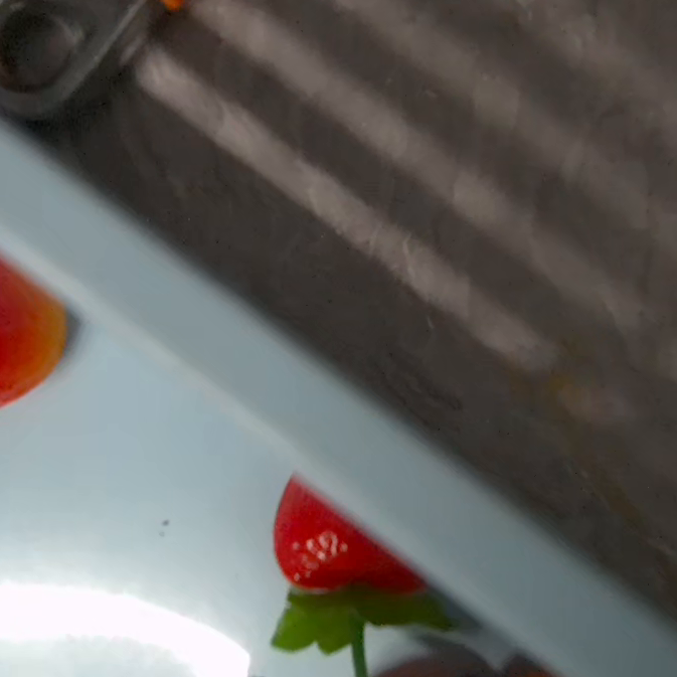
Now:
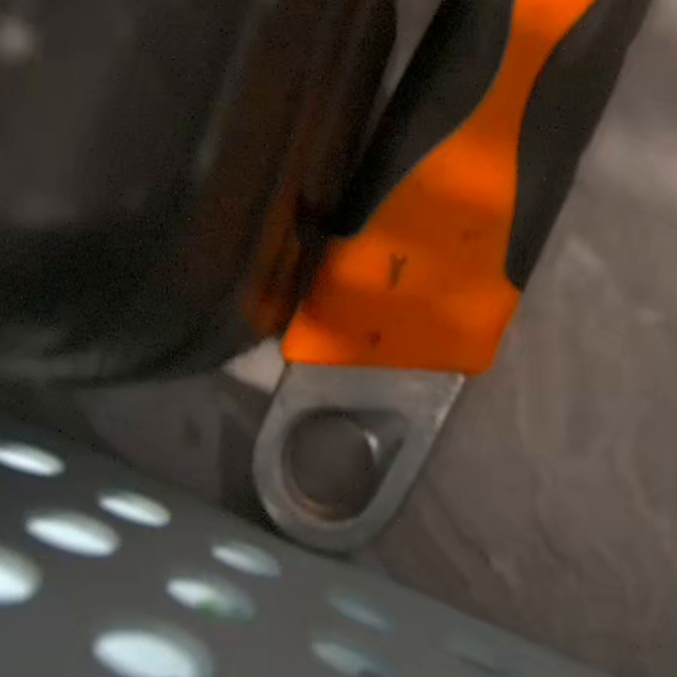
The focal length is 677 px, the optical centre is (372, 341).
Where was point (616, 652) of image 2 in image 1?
[253, 270]
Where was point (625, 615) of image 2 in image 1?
[266, 243]
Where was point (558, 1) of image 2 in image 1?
out of view
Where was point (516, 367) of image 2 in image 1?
[219, 17]
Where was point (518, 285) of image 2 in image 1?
out of view
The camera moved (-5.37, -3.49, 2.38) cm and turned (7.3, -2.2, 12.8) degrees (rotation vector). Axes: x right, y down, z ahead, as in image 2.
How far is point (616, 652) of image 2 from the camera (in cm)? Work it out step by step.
In image 1: (253, 270)
Lens distortion: small, but non-square pixels can throw off triangulation
Depth by eye ≈ 10.0 cm
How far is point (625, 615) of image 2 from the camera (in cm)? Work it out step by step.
In image 1: (266, 243)
Lens distortion: small, but non-square pixels can throw off triangulation
Depth by eye ≈ 10.1 cm
